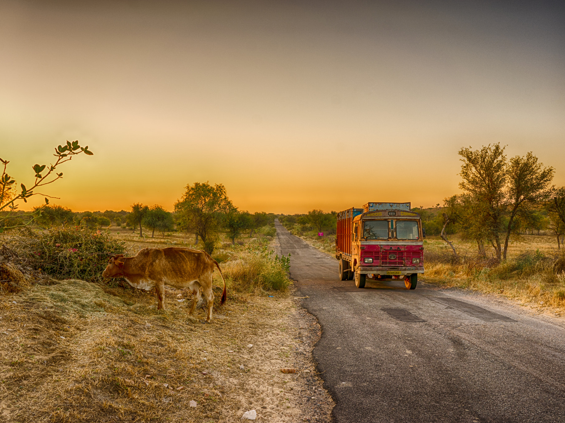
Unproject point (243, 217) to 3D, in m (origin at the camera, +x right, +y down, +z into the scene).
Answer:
(-7.45, 1.12, 61.57)

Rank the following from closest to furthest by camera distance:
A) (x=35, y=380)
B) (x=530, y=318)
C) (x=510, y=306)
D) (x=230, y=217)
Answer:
(x=35, y=380)
(x=530, y=318)
(x=510, y=306)
(x=230, y=217)

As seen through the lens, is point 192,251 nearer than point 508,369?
No

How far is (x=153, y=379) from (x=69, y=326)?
143 cm

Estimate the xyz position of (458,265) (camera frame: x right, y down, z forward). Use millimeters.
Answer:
(9897, 3064, 17460)

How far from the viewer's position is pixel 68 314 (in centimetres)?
463

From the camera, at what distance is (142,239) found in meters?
40.8

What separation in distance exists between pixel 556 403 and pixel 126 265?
6710 millimetres

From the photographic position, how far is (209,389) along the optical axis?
165 inches

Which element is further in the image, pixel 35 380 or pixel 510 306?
pixel 510 306

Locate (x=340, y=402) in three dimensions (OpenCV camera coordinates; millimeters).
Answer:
(749, 2480, 4079)

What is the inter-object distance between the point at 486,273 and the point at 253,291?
1145cm

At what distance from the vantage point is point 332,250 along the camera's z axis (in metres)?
38.2

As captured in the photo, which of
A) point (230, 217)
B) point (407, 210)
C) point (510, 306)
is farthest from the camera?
point (230, 217)

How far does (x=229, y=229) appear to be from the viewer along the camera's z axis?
173 ft

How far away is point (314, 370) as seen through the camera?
5.14m

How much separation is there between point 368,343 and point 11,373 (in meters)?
5.44

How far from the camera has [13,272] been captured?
192 inches

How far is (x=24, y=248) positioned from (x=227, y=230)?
4674 centimetres

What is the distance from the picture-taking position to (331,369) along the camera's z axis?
5140 mm

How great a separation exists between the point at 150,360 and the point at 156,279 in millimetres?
1838

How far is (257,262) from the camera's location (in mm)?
12608

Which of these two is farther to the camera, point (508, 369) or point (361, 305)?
point (361, 305)
